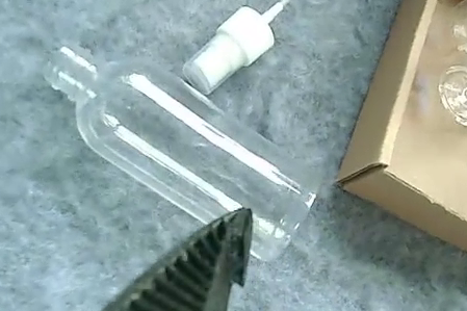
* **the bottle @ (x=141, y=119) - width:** 48 mm.
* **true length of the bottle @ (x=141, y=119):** 129 mm.
